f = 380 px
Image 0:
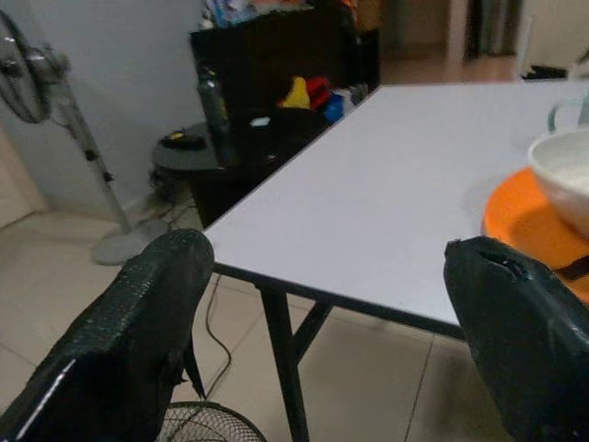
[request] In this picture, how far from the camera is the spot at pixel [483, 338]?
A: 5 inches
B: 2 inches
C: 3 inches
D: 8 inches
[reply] C
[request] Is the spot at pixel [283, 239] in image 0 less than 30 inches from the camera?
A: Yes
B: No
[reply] A
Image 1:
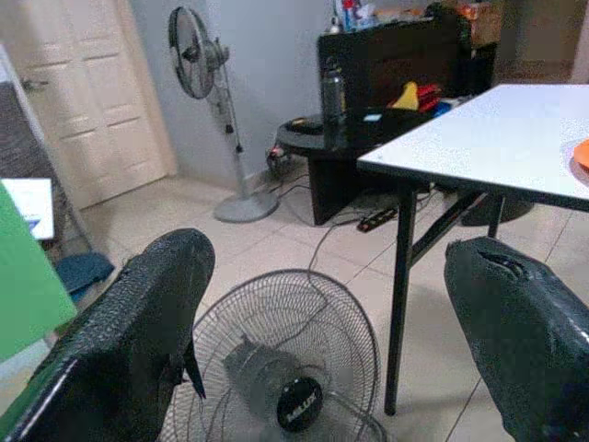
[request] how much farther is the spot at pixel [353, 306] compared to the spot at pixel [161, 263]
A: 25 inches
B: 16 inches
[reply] A
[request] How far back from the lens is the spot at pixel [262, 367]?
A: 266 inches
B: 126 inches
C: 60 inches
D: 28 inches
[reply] D
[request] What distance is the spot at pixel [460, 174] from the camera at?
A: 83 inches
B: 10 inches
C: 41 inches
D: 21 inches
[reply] D
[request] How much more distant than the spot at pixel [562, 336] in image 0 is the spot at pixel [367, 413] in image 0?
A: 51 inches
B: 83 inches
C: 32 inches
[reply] C
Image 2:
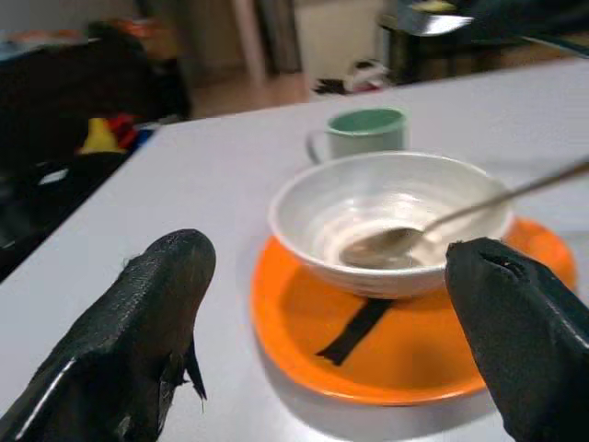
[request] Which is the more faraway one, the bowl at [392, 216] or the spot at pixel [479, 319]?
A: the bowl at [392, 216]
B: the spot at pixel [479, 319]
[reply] A
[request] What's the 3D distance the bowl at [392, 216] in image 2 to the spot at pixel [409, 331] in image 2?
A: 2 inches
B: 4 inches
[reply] B
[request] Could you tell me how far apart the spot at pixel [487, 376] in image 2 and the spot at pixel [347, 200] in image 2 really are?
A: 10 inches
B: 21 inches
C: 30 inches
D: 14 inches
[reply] A
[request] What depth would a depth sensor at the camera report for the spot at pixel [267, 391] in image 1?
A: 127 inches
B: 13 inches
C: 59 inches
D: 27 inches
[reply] D
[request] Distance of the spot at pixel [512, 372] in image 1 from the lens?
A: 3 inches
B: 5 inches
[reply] A
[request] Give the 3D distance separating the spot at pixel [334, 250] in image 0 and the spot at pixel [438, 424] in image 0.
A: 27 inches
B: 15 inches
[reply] A
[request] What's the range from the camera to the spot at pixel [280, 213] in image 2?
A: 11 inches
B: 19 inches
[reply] A
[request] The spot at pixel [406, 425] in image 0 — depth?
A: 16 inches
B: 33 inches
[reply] B
